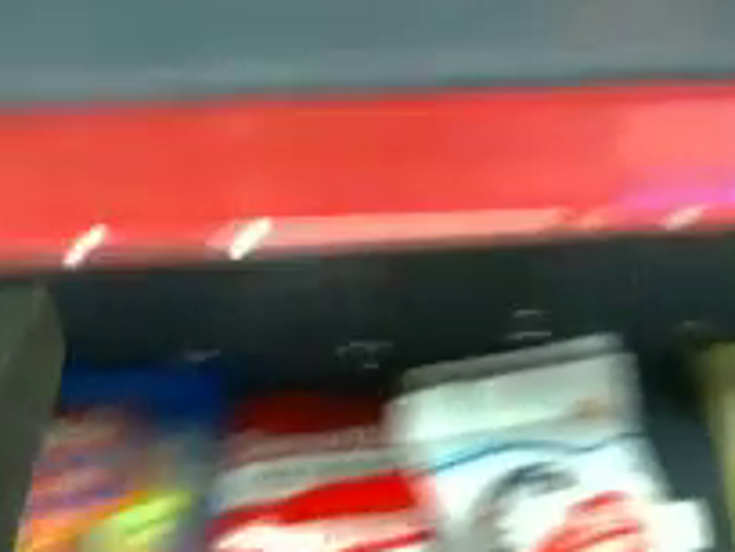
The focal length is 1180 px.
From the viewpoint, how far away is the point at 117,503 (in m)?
0.705

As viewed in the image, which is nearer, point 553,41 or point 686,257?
point 553,41

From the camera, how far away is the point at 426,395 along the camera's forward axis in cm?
72.8

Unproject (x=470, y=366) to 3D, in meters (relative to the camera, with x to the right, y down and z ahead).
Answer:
(0.069, 0.060, 0.768)

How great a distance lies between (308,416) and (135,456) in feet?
0.372

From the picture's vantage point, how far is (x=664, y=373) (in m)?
0.807

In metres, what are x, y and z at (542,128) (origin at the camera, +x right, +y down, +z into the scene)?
(0.050, -0.041, 0.335)

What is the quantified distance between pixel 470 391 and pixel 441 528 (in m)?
0.096

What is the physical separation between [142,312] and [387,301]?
158mm

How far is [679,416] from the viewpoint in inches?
30.63

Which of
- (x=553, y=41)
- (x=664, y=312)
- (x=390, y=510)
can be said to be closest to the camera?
(x=553, y=41)

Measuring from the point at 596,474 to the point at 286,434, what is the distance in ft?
0.658

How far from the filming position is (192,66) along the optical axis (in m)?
0.346

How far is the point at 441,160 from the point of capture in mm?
338

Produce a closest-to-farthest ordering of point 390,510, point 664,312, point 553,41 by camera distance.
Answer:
1. point 553,41
2. point 390,510
3. point 664,312

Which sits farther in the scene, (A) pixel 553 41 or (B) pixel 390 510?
(B) pixel 390 510

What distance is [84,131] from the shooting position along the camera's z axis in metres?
0.336

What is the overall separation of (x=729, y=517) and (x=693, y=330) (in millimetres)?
145

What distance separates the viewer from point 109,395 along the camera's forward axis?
0.769 meters

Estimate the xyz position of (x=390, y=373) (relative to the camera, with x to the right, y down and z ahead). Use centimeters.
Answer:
(1.8, 6.8, 80.2)

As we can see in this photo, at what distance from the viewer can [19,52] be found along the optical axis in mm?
357

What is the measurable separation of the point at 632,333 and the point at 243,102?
1.714ft

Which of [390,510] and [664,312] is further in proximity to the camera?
[664,312]
